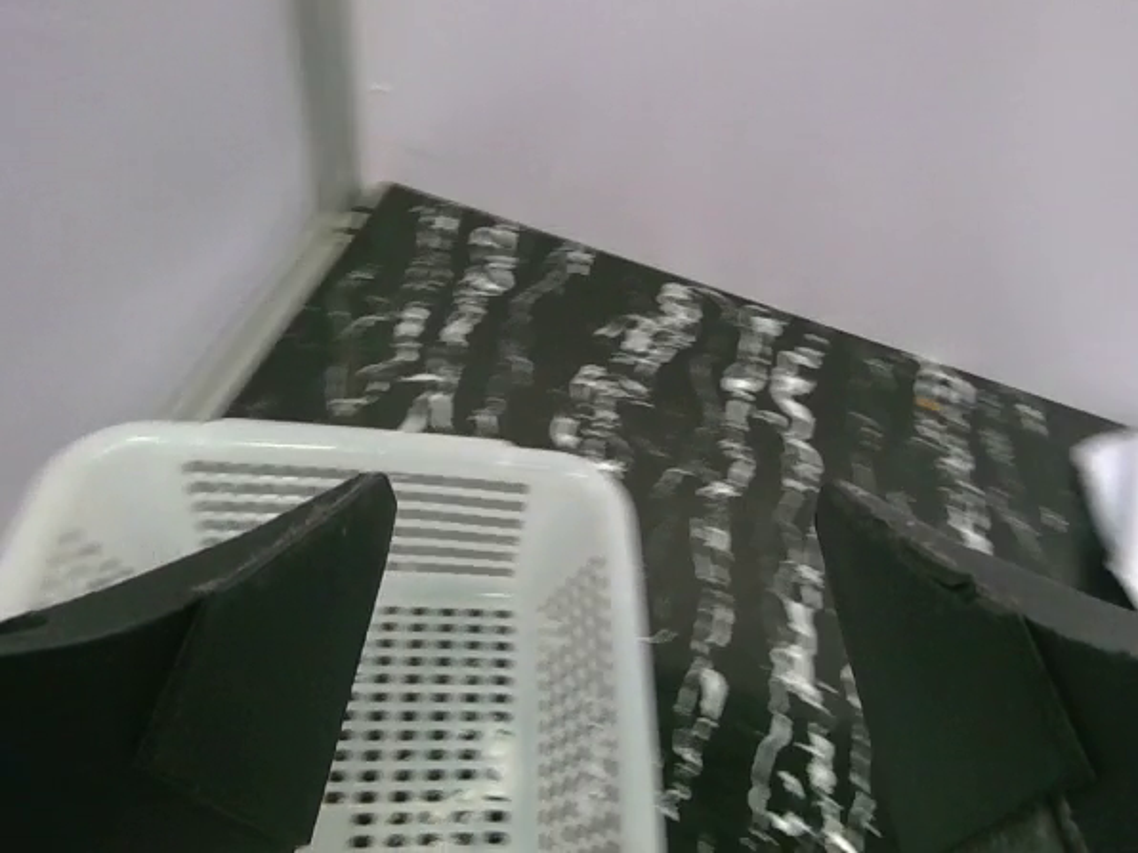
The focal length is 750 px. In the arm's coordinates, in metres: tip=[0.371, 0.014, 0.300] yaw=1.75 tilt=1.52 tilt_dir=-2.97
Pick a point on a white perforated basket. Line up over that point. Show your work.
White perforated basket: at (499, 733)
Going straight down, the gripper lands at: (491, 783)
Offset right in the image ≈ 0.002 m
Offset up in the image ≈ 0.024 m
Image right, in the arm's axes = (cos(yaw), sin(yaw)) = (cos(1.75), sin(1.75)) = (-0.178, 0.984)
Image up, in the arm's axes = (-sin(yaw), cos(yaw)) = (-0.984, -0.178)
Move = offset right × image right + offset up × image up = 0.002 × (-0.178, 0.984) + 0.024 × (-0.984, -0.178) = (-0.024, -0.002) m
New position = tip + move = (0.371, 0.014) + (-0.024, -0.002) = (0.347, 0.012) m
Length of the move = √((-0.024)² + (-0.002)²) = 0.024 m
Lined up before moving (within 0.02 m)? 0.024 ≥ 0.02, so no
